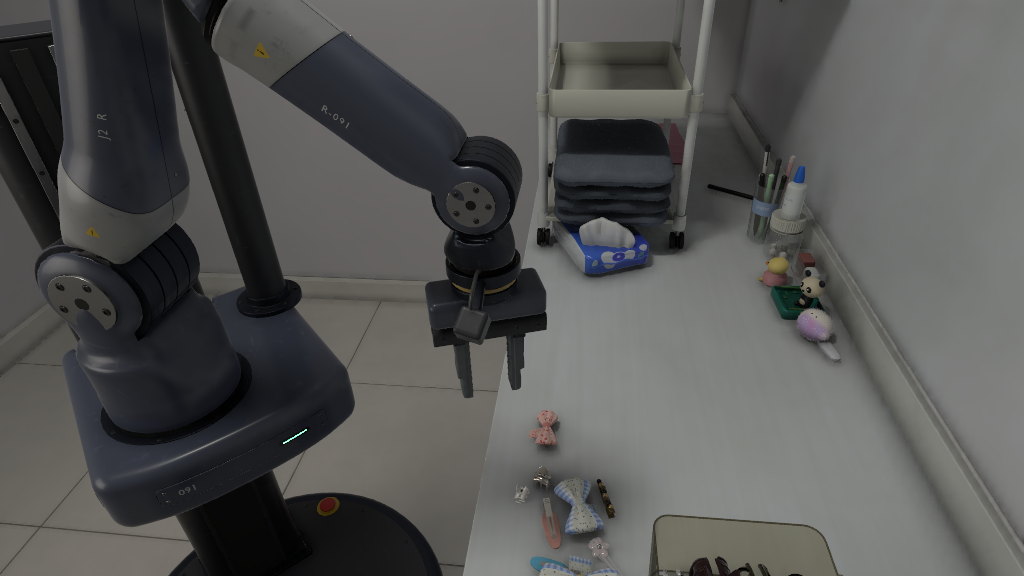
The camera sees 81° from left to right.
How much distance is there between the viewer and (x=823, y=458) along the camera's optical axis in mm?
751

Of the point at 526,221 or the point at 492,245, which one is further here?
the point at 526,221

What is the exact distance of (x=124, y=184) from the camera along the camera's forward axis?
0.51 m

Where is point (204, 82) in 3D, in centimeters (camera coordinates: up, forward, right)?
(23.1, 67.7, -34.6)

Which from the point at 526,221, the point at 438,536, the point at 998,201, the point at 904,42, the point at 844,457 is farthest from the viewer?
the point at 526,221

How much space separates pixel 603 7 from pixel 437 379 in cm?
125.2

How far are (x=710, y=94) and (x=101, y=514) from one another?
208.5cm

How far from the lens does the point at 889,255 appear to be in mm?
860

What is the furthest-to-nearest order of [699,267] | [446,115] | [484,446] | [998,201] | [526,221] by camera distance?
[526,221] → [484,446] → [699,267] → [998,201] → [446,115]

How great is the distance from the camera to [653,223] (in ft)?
3.60

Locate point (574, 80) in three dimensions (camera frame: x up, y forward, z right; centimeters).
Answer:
(42.7, 123.7, 12.9)

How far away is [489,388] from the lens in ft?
6.44

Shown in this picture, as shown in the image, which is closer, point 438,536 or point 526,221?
point 438,536

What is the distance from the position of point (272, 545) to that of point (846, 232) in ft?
3.88

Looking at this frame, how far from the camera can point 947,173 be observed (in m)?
0.73

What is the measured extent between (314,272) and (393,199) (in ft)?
1.61

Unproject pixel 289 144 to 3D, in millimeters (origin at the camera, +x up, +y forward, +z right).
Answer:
(494, 2068, -766)

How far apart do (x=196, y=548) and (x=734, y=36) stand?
180.1 centimetres

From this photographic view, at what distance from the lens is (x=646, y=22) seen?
172.2 centimetres

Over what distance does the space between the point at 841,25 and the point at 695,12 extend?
0.71 meters

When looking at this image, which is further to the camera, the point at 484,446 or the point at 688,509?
the point at 484,446

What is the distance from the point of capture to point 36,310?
224.1 centimetres

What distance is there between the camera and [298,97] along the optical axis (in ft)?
1.50
